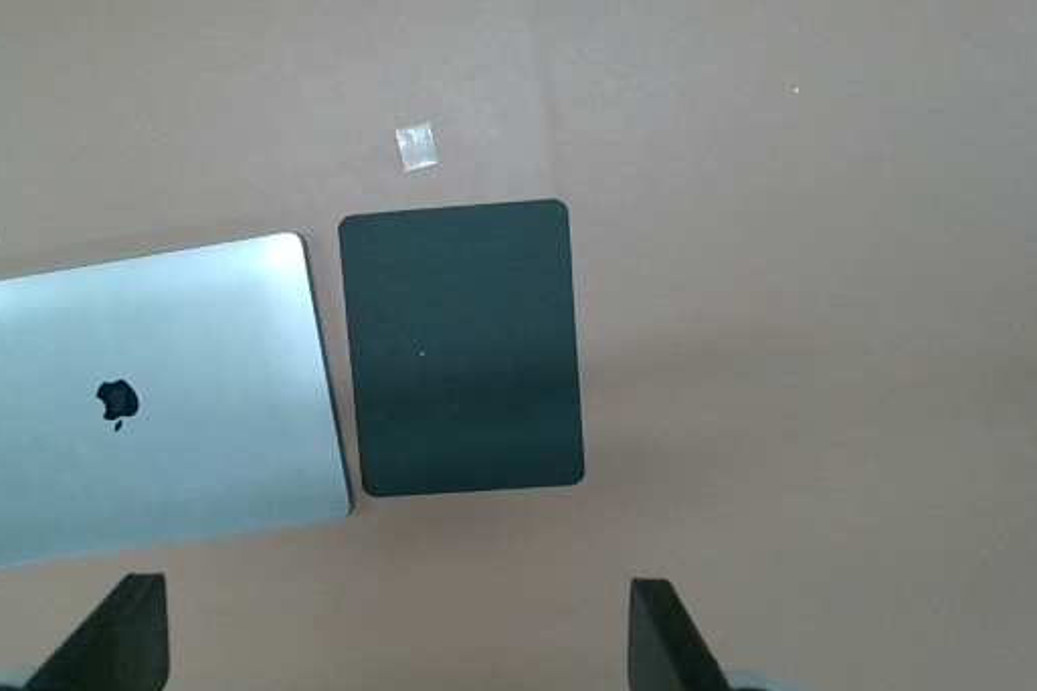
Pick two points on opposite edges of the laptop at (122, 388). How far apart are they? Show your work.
Physical size ≈ 21.0 cm
Endpoints: (101, 263), (148, 544)
Apparent size = √((148 − 101)² + (544 − 263)²) = 285 px
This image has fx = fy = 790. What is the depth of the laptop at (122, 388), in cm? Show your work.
Depth = focal length × physical size / apparent size = 790 × 21.0 / 285 = 58.2 cm
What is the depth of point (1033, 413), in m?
0.553
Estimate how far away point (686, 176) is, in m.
0.545
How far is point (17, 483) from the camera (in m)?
0.579
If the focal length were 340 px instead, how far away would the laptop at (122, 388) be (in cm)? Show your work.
Depth = focal length × physical size / apparent size = 340 × 21.0 / 285 = 25.1 cm
